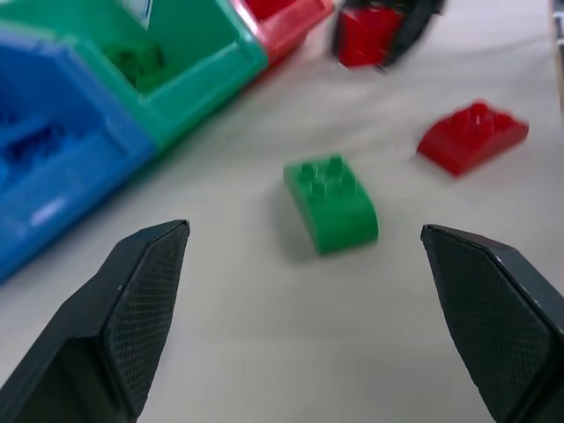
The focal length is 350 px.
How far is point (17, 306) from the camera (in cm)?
15.4
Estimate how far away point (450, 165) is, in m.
0.194
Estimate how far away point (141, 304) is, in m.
0.068
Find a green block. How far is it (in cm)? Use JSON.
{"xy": [333, 203], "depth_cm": 16.3}
